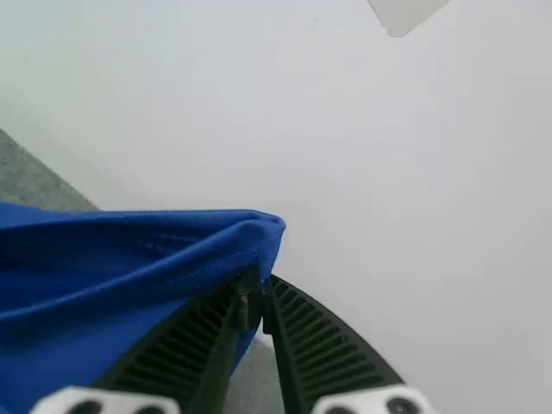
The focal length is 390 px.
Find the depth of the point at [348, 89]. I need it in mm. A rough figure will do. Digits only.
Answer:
280
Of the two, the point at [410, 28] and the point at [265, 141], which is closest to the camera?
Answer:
point at [410, 28]
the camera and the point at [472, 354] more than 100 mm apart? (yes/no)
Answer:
yes
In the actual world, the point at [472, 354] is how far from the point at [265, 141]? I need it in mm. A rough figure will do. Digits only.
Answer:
246
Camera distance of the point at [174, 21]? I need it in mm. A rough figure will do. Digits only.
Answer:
295
